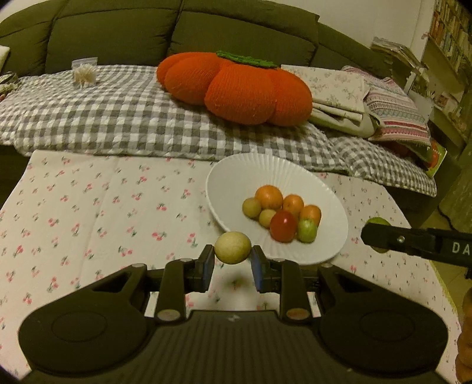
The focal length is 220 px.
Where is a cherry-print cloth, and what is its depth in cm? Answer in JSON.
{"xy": [79, 218], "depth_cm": 23.7}
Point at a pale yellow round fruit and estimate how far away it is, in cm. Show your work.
Pixel: (233, 247)
Edges: (230, 231), (235, 263)
Apparent span = sqrt((235 - 230)^2 + (263 - 231)^2) = 32 px
Actual span: about 2.3 cm
Depth = focal length * actual span / apparent span = 220 * 2.3 / 32 = 15.8 cm
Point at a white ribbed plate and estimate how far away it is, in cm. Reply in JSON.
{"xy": [235, 179], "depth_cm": 32.8}
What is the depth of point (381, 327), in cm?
4.5
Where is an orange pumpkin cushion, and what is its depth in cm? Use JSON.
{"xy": [243, 94], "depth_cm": 34.9}
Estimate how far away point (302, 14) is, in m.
0.68
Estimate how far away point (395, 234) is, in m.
0.12
